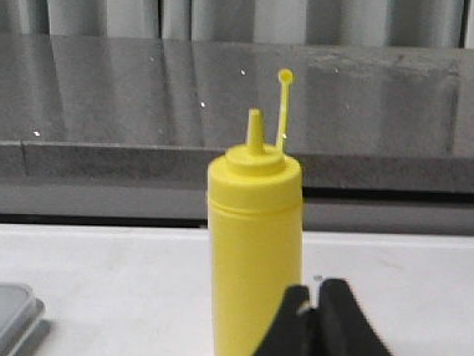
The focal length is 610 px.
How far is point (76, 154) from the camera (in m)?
0.630
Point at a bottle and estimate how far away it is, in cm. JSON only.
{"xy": [254, 191], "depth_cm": 36.8}
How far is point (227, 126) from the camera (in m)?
0.694
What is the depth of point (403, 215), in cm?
65.4
